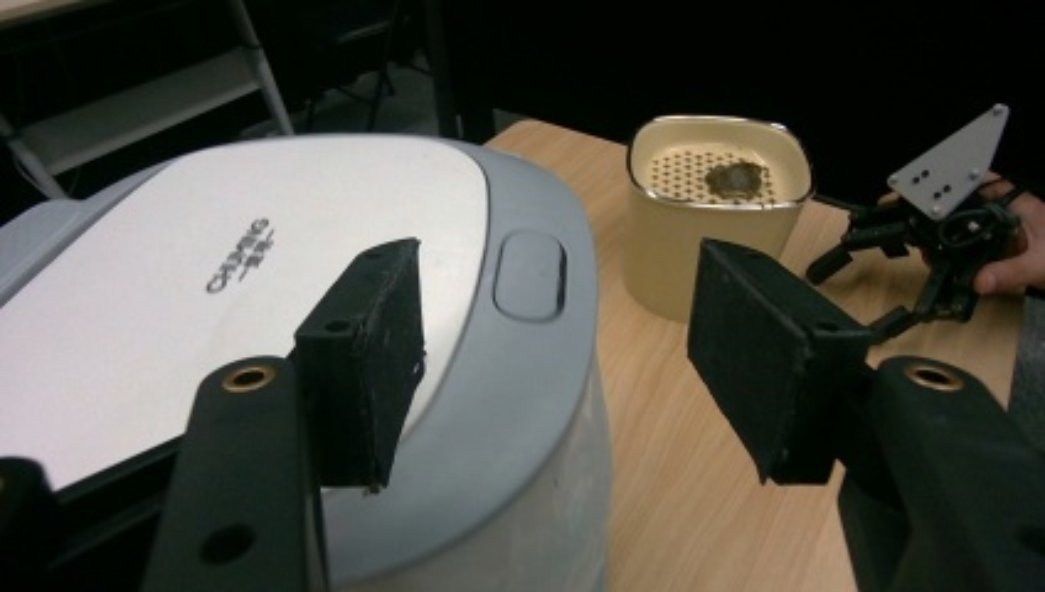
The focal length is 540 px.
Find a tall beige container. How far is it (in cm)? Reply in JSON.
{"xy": [720, 168], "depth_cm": 45.1}
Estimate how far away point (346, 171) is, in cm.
21.5
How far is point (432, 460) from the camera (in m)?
0.125
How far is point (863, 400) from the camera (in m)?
0.074
